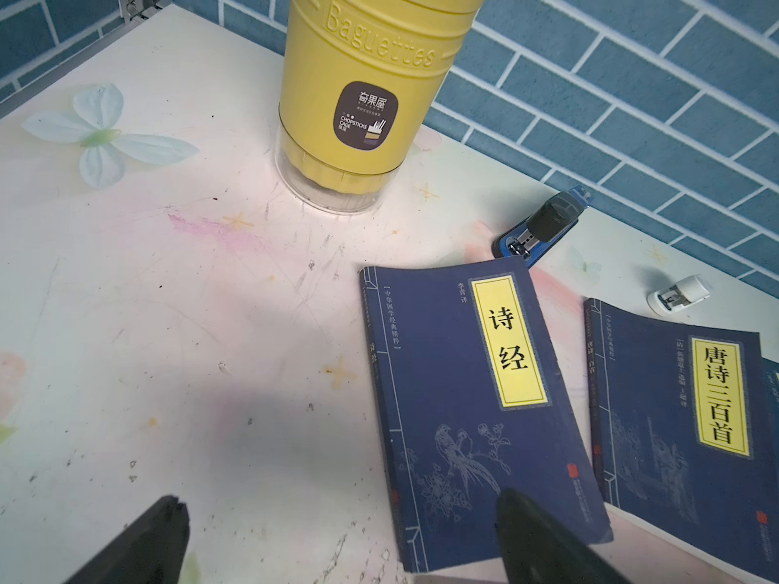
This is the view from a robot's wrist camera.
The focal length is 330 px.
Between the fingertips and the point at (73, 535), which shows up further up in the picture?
The fingertips are further up in the picture.
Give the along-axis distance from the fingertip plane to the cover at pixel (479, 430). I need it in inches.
3.8 inches along the approach axis.
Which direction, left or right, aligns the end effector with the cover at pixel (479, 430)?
Going by the photo, right.
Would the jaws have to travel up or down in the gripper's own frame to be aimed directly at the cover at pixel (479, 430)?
To aim directly at the cover at pixel (479, 430), the end effector must shift, in its own frame, down.
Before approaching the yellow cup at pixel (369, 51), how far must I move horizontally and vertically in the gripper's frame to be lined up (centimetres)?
To center the yellow cup at pixel (369, 51) on the tool axis, the gripper moves 1.5 centimetres to the right and 12.7 centimetres up.
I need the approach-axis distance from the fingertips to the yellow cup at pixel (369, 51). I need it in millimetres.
About 161 millimetres.
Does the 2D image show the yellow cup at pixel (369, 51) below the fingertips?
No.
